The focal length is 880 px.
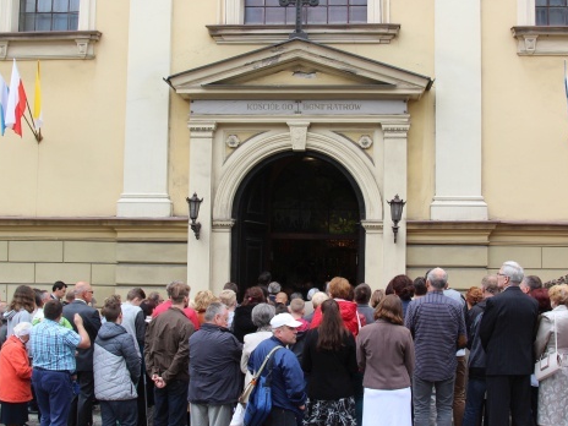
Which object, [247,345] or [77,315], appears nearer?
[247,345]

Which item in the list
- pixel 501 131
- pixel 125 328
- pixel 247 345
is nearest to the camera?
pixel 247 345

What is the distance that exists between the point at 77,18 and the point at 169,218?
439 cm

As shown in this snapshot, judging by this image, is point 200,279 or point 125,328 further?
point 200,279

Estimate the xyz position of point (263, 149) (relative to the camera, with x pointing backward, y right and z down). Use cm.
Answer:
(-1575, -36, -113)

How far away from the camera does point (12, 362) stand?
10.3m

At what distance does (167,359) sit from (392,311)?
2600 mm

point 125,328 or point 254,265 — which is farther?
point 254,265

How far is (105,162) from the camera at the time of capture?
16.2 meters

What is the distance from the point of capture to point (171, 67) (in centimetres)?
1615

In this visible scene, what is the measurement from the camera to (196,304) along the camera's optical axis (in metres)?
10.1

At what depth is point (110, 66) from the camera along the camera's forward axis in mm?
16351

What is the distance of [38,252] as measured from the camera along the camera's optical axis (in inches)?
639

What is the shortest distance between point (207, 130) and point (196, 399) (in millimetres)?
7751

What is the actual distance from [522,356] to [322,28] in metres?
8.34

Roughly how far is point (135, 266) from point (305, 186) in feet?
12.7

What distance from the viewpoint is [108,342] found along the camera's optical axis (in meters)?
9.83

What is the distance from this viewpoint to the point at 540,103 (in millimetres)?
15456

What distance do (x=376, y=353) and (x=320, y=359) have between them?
60cm

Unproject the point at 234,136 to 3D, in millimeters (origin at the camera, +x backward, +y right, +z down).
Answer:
(-15849, -889, -1373)

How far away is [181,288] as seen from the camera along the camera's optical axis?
383 inches

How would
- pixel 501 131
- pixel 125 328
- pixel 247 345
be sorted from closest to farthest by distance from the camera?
pixel 247 345 < pixel 125 328 < pixel 501 131

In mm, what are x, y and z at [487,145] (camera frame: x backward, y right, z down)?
(-15445, 3589, -1197)
